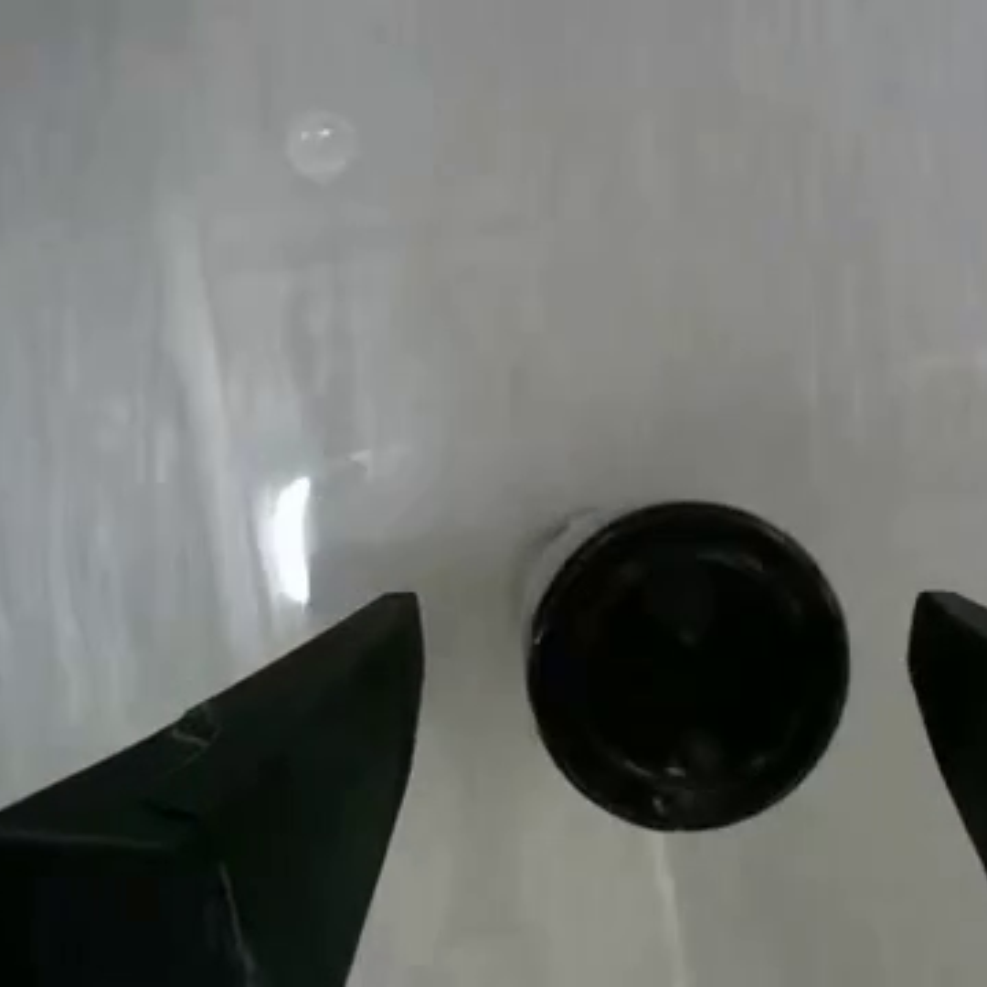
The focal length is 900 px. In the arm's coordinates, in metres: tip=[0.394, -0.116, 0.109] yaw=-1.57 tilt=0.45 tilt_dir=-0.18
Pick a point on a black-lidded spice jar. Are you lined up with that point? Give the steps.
Black-lidded spice jar: pixel (686, 659)
Going straight down, the gripper lands at: (672, 637)
Error right in the picture: about 0.002 m
Error up in the picture: about -0.003 m
Picture right, in the arm's axes = (cos(yaw), sin(yaw)) = (cos(-1.57), sin(-1.57)) = (0.001, -1.000)
Picture up, in the arm's axes = (-sin(yaw), cos(yaw)) = (1.000, 0.001)
Move = error right * picture right + error up * picture up = 0.002 * (0.001, -1.000) + (-0.003) * (1.000, 0.001) = (-0.003, -0.002) m
Goal = tip + move = (0.394, -0.116) + (-0.003, -0.002) = (0.391, -0.118) m
Distance to move = sqrt((-0.003)^2 + (-0.002)^2) = 0.004 m
Lined up (within 0.02 m)? 0.004 < 0.02, so yes
